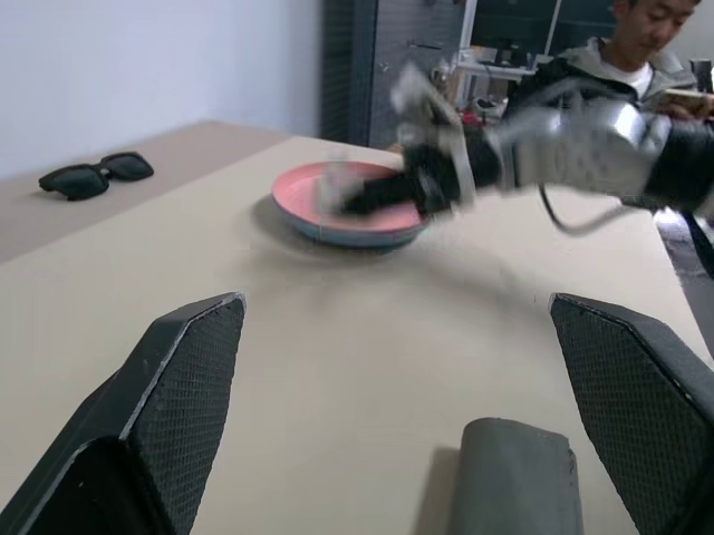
<question>What distance is the surface at [691, 156] from the camera at (m)? No need to be exact.</question>
<answer>0.32 m</answer>
<question>Report the depth value at the person located at [635, 45]. Use m. No need to be exact.</question>
<answer>0.93 m</answer>
<question>Which is closer to the camera if you compare the surface at [463, 164] and the surface at [568, 502]?</question>
<answer>The surface at [568, 502]</answer>
<question>If I'm looking through this camera, how far away is the surface at [531, 138] (m)? No need to be exact.</question>
<answer>0.35 m</answer>
